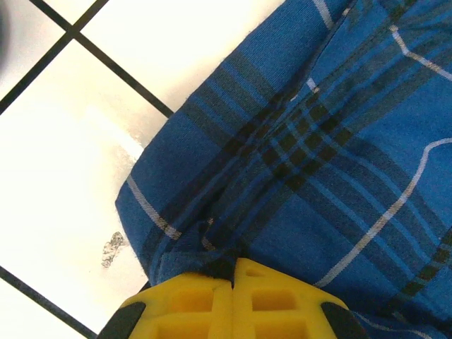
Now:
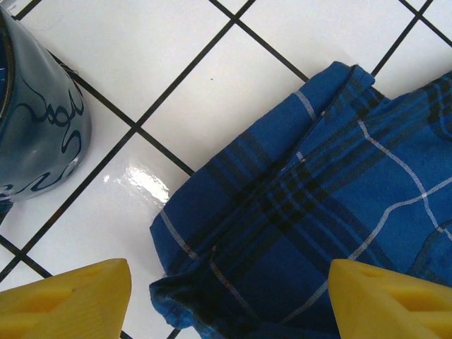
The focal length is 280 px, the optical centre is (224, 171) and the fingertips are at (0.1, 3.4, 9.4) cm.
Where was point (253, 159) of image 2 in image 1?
[249, 90]
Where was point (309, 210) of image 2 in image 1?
[328, 158]
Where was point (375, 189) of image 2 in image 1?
[419, 121]
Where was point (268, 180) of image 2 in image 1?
[272, 116]
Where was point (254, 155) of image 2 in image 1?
[249, 85]
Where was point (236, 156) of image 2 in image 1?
[224, 89]
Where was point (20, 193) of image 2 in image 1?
out of view
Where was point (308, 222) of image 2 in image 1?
[327, 173]
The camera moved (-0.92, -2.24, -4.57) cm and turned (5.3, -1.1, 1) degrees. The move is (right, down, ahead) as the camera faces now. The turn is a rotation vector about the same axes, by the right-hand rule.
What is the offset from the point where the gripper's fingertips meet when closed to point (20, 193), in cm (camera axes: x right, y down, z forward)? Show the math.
Match in image 1: out of view, so can't triangulate
Depth ≈ 13.1 cm
Right of the camera ≈ -9.7 cm
Down from the camera ≈ 1.0 cm
Offset = (right, down, depth) - fingertips = (-9.7, 1.0, 13.1) - (0.1, 3.4, 9.4) = (-9.8, -2.4, 3.7) cm
If I closed now, would that point be between the fingertips? no
